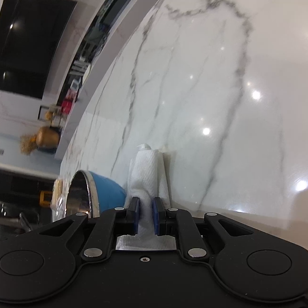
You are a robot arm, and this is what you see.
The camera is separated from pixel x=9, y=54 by 41.1 inches.
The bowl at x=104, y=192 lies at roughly 5.8 inches from the camera.
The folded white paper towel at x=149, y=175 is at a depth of 5.7 inches.
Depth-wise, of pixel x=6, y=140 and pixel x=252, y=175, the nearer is pixel x=252, y=175.
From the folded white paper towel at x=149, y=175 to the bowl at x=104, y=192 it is 1.7 inches.
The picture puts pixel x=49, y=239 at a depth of 2.2 inches.
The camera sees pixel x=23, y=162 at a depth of 86.3 inches.
